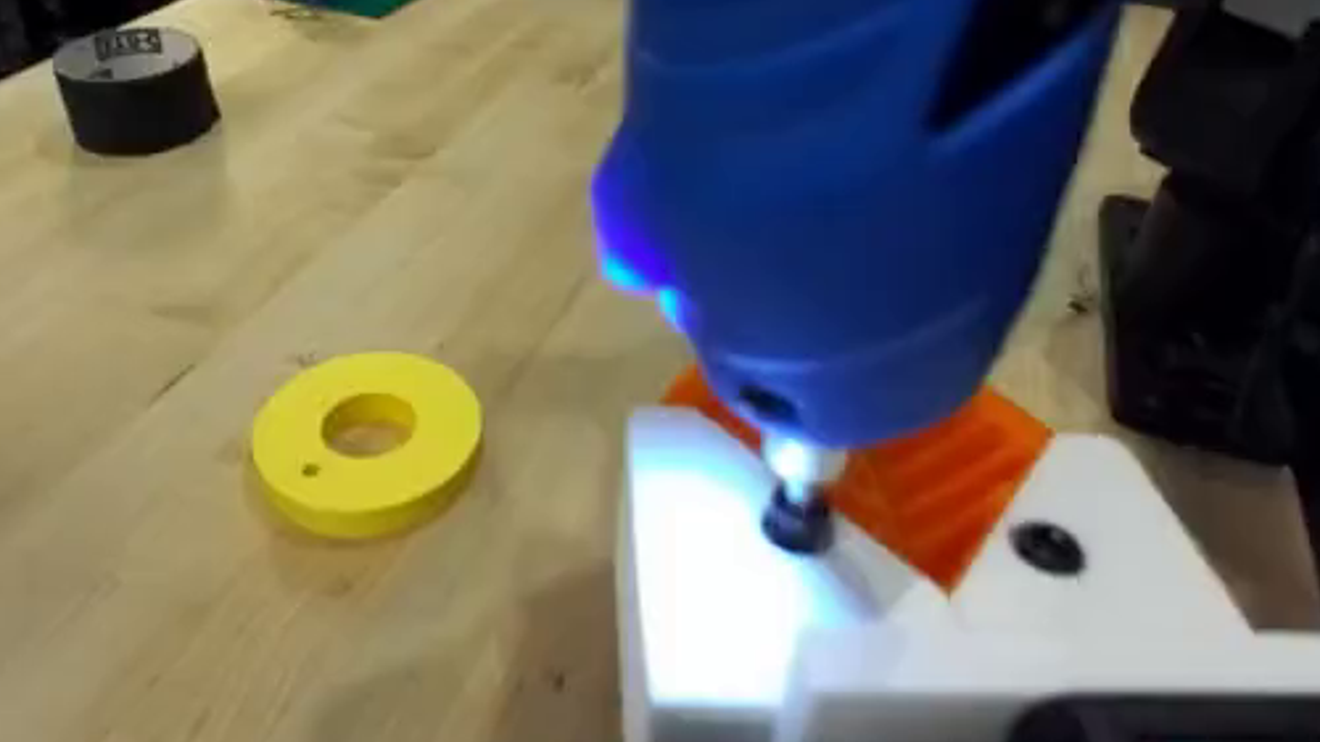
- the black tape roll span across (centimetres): 8.3
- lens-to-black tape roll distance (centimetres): 58.8
